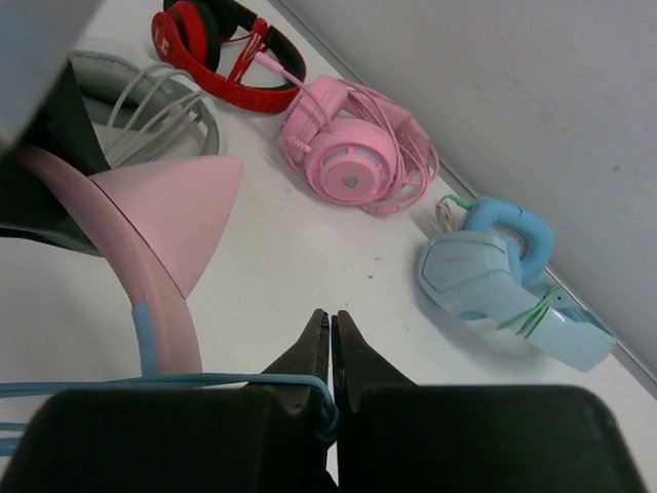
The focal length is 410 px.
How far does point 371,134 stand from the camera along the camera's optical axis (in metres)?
0.415

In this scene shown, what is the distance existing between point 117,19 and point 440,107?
0.462m

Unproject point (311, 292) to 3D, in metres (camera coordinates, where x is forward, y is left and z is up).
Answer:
(0.424, 0.023, -0.045)

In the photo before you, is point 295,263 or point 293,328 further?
point 295,263

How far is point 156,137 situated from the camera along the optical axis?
0.437m

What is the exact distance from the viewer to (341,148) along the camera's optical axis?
0.418 meters

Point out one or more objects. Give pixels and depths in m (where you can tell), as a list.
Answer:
- thin teal cable [205, 382]
- headband [164, 329]: 0.104 m

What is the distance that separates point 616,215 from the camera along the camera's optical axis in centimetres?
51.1

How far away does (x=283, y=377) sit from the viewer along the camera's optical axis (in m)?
0.080

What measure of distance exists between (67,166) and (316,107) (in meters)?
0.339

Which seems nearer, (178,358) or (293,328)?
(178,358)

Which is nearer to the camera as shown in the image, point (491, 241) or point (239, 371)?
point (239, 371)

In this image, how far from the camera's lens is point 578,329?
35.9 cm

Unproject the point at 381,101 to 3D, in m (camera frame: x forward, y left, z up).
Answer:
(0.534, -0.063, 0.196)

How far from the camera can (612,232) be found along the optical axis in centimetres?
52.3

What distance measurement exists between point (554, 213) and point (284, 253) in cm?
38.8

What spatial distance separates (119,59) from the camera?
0.373 metres

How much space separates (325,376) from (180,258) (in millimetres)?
63
